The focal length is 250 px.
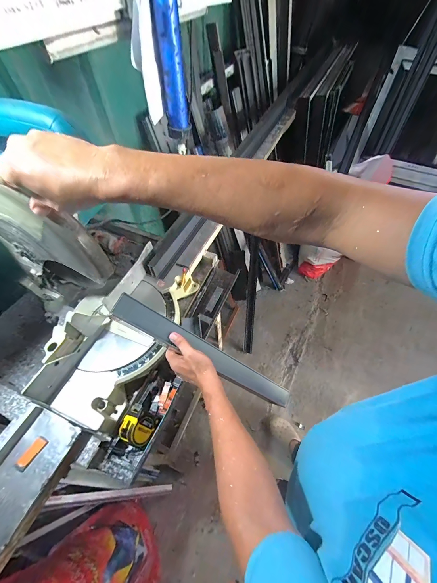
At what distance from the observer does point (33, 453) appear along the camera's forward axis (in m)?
0.494

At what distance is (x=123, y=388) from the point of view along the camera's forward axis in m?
0.607

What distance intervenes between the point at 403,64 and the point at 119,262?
1.929 m

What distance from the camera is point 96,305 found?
69.5 centimetres

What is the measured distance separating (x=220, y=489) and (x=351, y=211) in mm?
375

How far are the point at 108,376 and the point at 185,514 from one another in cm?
98.2

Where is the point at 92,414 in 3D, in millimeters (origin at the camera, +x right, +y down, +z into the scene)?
(-265, 265, 536)

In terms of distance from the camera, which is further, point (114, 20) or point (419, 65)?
point (419, 65)

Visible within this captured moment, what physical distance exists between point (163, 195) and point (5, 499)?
60.9 centimetres

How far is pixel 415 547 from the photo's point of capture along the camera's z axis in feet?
0.506

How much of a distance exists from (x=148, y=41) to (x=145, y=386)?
0.791 metres

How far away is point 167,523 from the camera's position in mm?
1074

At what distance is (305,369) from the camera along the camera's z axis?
1460mm

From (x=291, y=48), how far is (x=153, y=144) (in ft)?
4.493

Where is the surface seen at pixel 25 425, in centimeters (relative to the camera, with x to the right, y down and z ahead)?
(-39.8, 28.0, 52.8)

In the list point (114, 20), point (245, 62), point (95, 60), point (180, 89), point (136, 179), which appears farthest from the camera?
point (245, 62)

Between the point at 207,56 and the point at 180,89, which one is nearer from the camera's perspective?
the point at 180,89

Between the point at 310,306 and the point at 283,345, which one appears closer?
the point at 283,345

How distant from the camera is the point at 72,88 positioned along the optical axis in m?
0.796

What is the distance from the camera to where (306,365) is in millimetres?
1487

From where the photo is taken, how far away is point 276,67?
1641 millimetres

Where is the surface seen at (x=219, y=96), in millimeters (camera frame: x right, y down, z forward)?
(12, -994, 1319)

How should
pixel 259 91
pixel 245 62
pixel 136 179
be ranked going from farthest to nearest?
pixel 259 91 > pixel 245 62 > pixel 136 179
